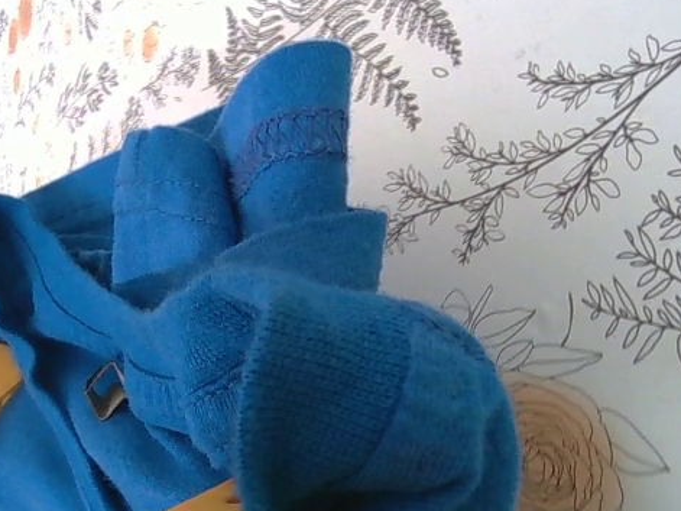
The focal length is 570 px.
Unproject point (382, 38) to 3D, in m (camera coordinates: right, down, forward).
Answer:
(0.012, -0.063, 0.170)

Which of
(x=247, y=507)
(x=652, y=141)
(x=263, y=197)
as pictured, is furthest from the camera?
(x=652, y=141)

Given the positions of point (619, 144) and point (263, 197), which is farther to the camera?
point (619, 144)

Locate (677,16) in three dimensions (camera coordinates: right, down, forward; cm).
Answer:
(6.4, -4.5, 11.5)

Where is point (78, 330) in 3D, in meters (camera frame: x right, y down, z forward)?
(-0.068, 0.020, 0.144)

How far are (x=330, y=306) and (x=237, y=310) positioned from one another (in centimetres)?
1.1

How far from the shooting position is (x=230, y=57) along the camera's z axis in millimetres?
228

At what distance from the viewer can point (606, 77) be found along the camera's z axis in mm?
124

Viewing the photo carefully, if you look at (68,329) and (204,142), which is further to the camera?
(68,329)

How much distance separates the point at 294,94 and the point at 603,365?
0.283ft

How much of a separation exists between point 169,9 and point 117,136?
0.079m

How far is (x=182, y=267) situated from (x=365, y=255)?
3.7cm

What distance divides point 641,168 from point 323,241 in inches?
2.87

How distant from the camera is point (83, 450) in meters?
0.144

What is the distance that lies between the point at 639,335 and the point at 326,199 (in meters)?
0.073

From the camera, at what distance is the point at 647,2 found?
11.9cm

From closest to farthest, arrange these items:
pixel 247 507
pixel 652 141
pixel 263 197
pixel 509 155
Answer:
pixel 247 507
pixel 263 197
pixel 652 141
pixel 509 155

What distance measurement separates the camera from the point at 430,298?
156mm

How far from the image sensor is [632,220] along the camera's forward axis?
12.0 centimetres

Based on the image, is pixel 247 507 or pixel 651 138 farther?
pixel 651 138

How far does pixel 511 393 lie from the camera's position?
0.454 ft

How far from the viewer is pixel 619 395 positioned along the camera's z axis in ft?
0.395

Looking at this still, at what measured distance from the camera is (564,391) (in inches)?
5.07
